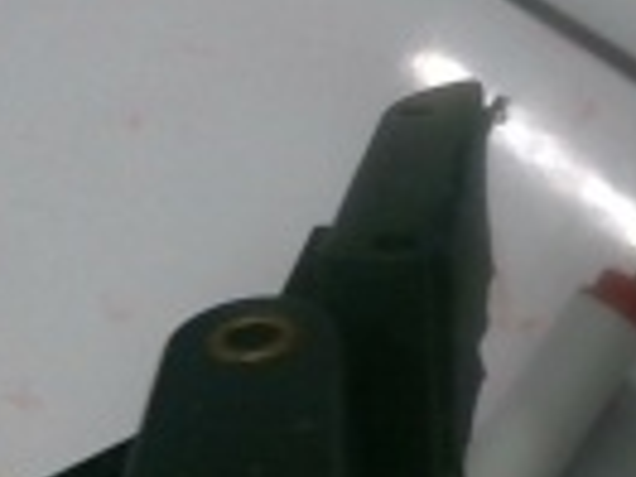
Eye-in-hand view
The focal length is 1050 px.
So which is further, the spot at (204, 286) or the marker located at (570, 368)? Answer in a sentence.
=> It's the spot at (204, 286).
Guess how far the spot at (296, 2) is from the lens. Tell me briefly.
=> 0.168m from the camera.
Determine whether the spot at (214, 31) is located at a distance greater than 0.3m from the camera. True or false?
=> false
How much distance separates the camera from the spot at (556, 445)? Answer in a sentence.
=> Its depth is about 0.125m.
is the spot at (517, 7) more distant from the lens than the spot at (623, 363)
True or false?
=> true
